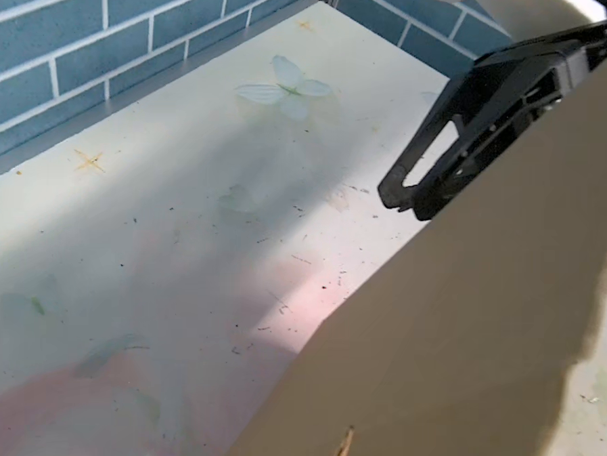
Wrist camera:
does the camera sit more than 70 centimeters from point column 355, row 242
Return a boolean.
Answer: false
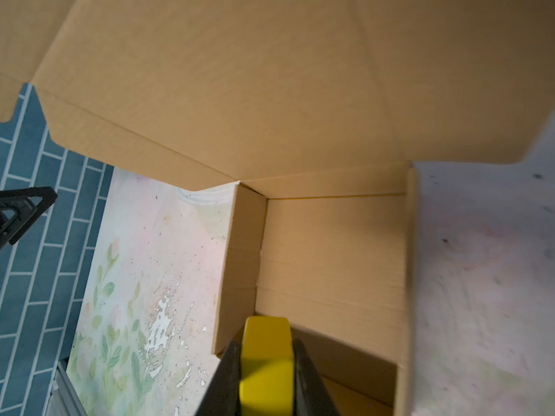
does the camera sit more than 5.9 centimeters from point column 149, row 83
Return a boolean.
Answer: true
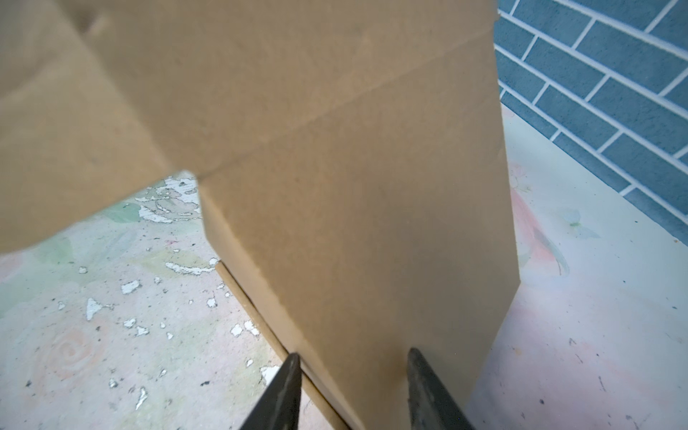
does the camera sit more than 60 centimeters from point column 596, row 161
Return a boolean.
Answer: false
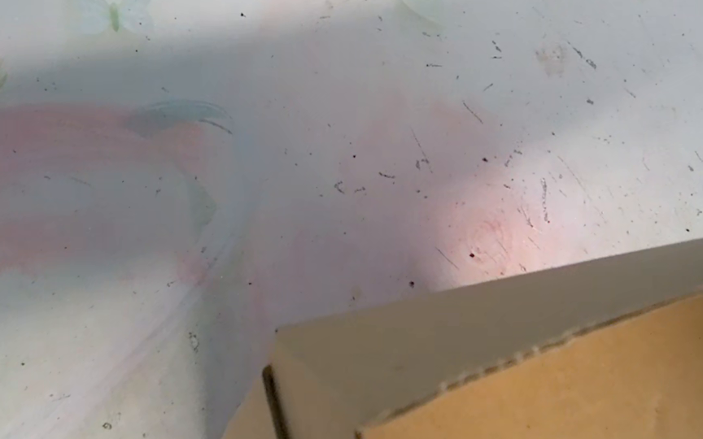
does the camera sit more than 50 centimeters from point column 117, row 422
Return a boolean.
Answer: false
